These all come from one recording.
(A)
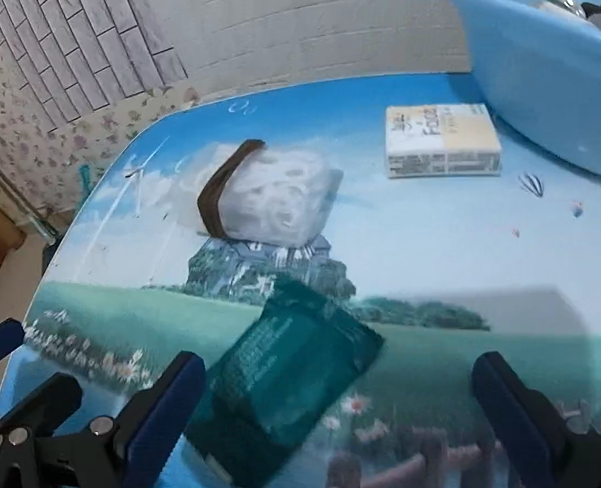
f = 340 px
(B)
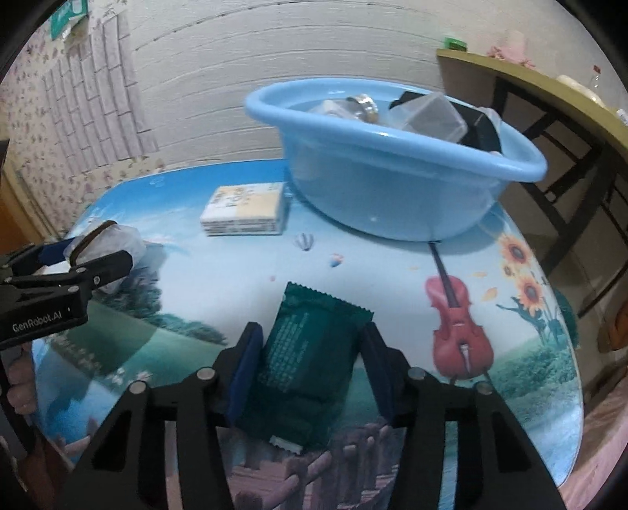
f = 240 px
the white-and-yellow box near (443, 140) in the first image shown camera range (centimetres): 16
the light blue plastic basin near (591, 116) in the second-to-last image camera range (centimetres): 11
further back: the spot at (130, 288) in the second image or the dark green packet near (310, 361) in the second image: spot at (130, 288) in the second image
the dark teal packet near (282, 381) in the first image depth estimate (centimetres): 12
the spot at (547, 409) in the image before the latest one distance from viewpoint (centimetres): 6
